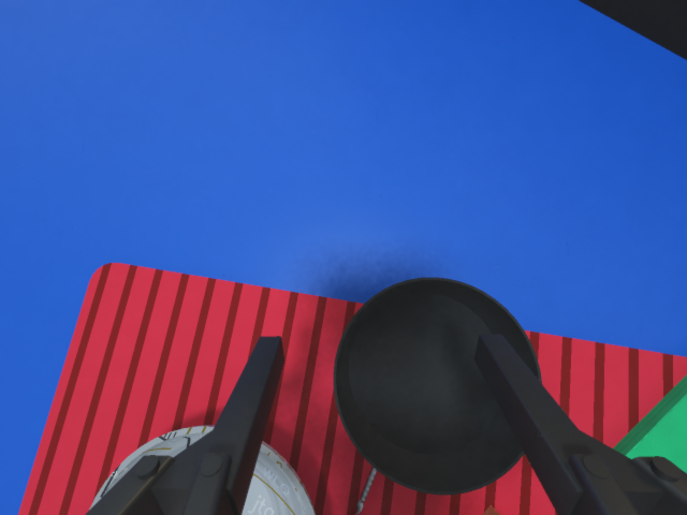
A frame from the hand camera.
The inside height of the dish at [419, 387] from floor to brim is 0.024 meters.
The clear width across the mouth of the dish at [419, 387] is 0.101 meters.
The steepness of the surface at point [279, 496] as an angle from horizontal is 34 deg.
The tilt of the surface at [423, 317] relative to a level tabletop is 0 deg.
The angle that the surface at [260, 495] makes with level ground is 0 deg.
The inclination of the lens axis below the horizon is 80 deg.
